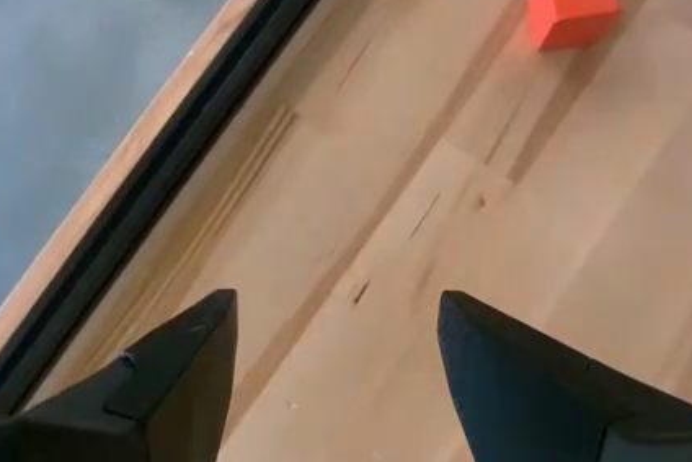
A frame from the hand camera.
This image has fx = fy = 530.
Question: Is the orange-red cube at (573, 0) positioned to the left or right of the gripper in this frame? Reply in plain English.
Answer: Compared with the jaws, the orange-red cube at (573, 0) is off to the right.

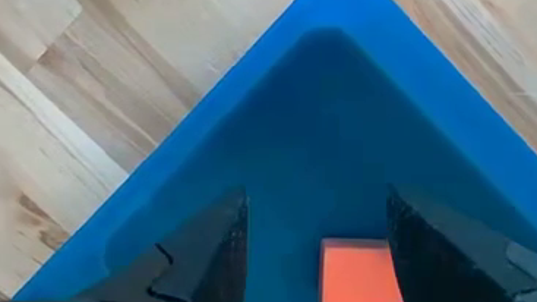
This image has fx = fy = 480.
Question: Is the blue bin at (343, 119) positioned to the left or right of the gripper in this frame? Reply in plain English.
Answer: Compared with the jaws, the blue bin at (343, 119) is off to the right.

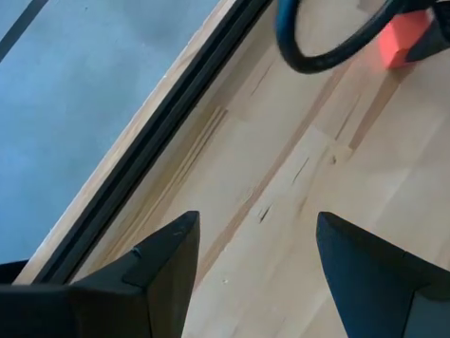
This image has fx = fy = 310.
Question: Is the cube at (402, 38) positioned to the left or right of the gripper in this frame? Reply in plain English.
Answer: Compared with the jaws, the cube at (402, 38) is off to the right.

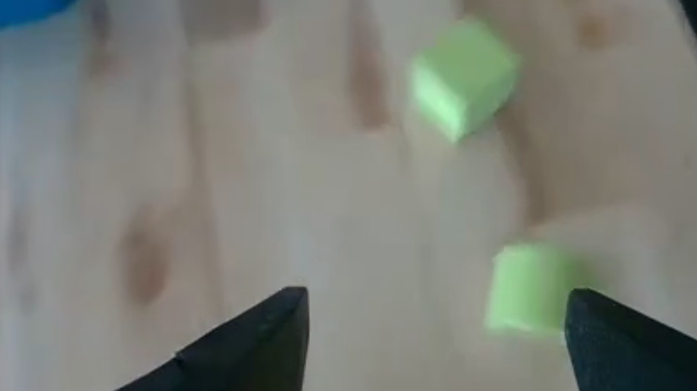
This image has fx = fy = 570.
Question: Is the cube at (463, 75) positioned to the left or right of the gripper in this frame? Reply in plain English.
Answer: Compared with the jaws, the cube at (463, 75) is off to the right.

